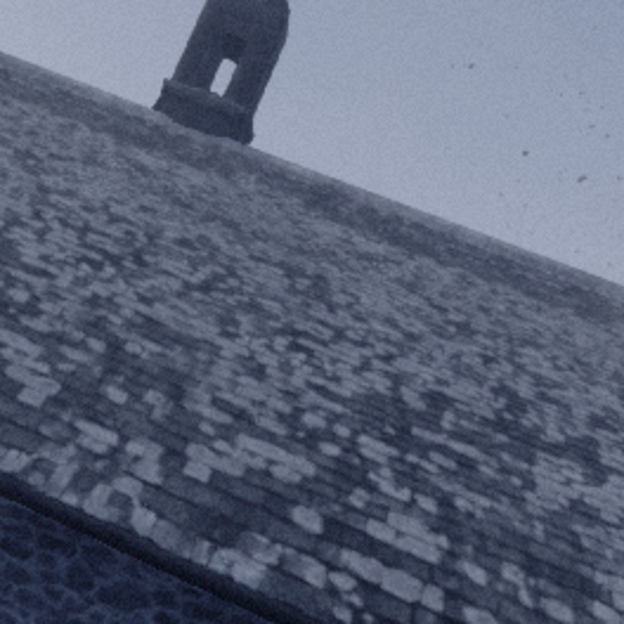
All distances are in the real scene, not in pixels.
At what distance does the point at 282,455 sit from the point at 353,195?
278 inches

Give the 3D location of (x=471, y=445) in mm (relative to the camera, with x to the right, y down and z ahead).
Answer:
(1904, 1644, 9981)

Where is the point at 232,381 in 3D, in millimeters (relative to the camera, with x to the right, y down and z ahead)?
(-1030, 852, 9396)

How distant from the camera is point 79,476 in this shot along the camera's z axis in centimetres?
743

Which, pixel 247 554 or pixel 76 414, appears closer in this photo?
pixel 247 554

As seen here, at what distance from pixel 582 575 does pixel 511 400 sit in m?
2.75

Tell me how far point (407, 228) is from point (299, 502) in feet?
24.1

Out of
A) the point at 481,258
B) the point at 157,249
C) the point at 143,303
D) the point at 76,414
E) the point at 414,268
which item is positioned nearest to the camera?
the point at 76,414

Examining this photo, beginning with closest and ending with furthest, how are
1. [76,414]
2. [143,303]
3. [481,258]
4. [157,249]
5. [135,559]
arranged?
[135,559] < [76,414] < [143,303] < [157,249] < [481,258]

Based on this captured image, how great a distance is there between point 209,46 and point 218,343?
25.1ft

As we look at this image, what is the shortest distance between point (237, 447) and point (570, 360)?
20.5ft

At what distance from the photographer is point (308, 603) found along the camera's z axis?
731cm

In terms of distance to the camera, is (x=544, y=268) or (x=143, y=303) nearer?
(x=143, y=303)

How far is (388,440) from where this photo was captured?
951cm

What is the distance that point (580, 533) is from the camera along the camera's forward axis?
369 inches

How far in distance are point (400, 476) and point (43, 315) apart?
15.4 feet

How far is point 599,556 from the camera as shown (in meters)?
9.17

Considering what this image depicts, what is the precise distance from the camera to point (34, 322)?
8.92m

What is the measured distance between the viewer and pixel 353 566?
7850 millimetres

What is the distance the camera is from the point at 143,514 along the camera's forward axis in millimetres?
7376

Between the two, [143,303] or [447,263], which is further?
[447,263]

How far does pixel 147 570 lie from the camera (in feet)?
23.9

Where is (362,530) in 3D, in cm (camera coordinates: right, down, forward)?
(47, 228, 824)
